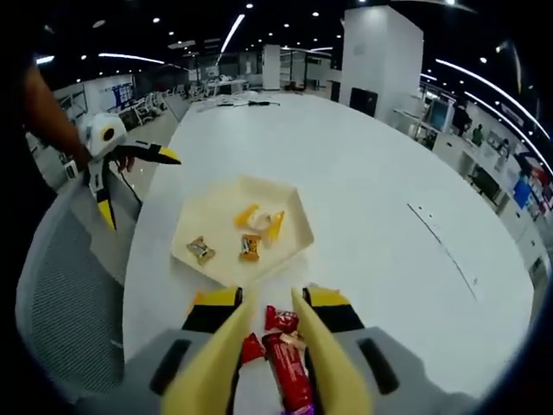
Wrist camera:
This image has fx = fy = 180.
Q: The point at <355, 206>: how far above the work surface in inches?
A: It's 0.0 in up.
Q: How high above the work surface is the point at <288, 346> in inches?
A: It's 0.6 in up.
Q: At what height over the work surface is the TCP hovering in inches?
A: The tips are 3.8 in up.
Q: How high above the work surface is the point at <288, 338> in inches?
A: Its height is 0.7 in.
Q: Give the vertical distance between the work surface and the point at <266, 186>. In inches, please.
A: It's 1.0 in up.
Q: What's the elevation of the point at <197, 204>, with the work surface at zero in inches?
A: Its height is 0.7 in.
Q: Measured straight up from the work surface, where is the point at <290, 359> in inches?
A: Its height is 0.6 in.
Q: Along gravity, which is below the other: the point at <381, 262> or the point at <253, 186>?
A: The point at <381, 262> is lower.
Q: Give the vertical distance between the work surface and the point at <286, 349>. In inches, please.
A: Its height is 0.6 in.
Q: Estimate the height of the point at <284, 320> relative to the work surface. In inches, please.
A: It's 0.6 in up.
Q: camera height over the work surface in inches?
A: It's 8.8 in up.
